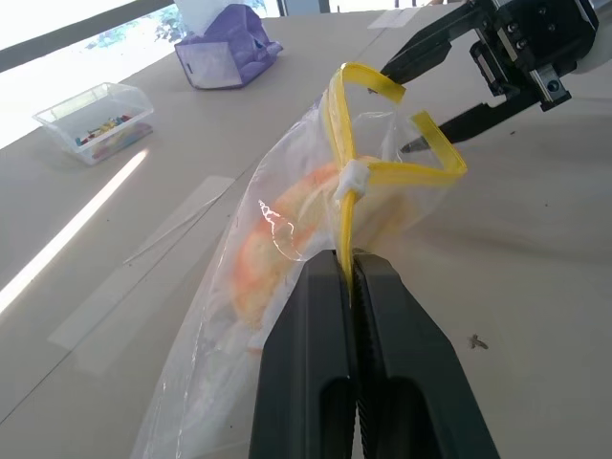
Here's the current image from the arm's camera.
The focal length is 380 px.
How far is the spot at column 73, row 382 from me, looking through this camera?
1: 59.1 cm
2: 12.3 cm
3: 35.1 cm
4: 20.8 cm
4: 20.8 cm
Between the orange snack at column 272, row 240 and the yellow strip at column 345, row 144, how far is it?
1: 5.5 cm
2: 9.3 cm
3: 26.6 cm
4: 15.7 cm
1: 5.5 cm
How much more distant from the viewpoint is the orange snack at column 272, row 240 than the yellow strip at column 345, row 144?
1: 6.8 cm
2: 4.0 cm
2: 4.0 cm
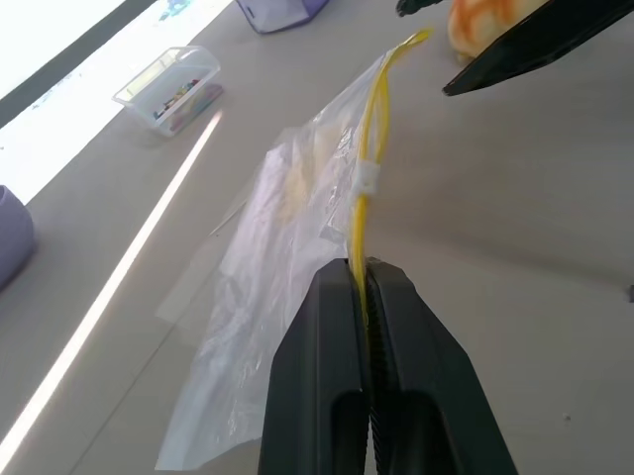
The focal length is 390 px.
How far is the spot at column 50, row 377 from me, looking through this camera?
1: 16.7 cm
2: 26.5 cm
3: 42.2 cm
2: 26.5 cm
Between the spot at column 91, row 459 and the spot at column 197, row 81, how far is it?
1: 18.0 cm
2: 8.4 cm
3: 38.3 cm
4: 81.5 cm
3: 38.3 cm
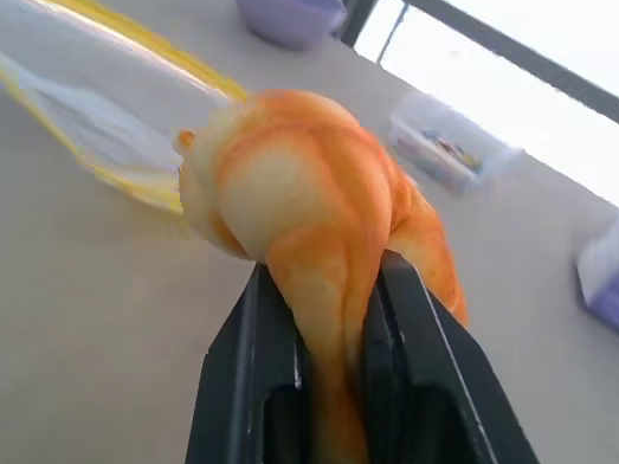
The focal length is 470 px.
How far is the spot at column 292, row 152 from me, looking through this camera?
1: 3.8 cm
2: 2.1 cm
3: 7.0 cm
4: 1.1 cm
3: 7.0 cm
Between the spot at column 316, row 401 and the orange snack at column 303, row 214, how far is it?
1: 4.5 cm
2: 2.6 cm
3: 7.7 cm
4: 13.2 cm
2: 2.6 cm
